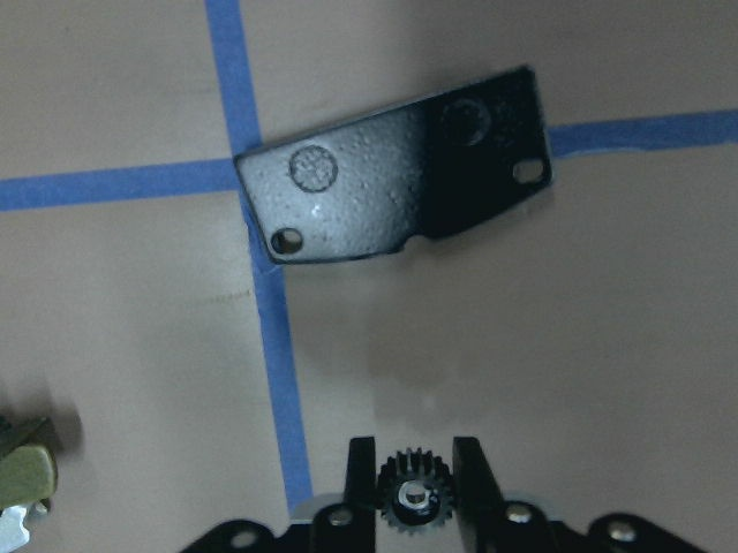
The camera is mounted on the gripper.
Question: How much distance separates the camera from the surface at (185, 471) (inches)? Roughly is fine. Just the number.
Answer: 8

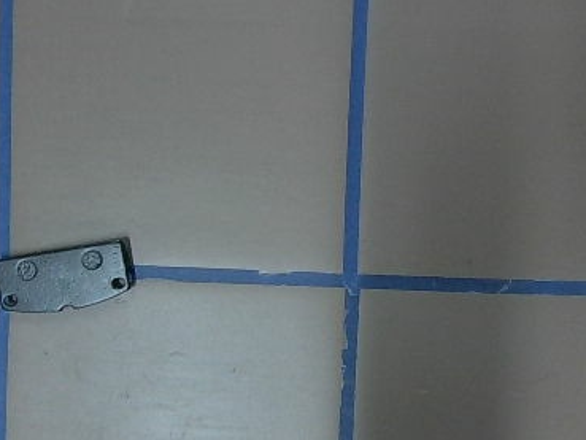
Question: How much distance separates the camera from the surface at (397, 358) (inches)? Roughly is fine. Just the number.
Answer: 20

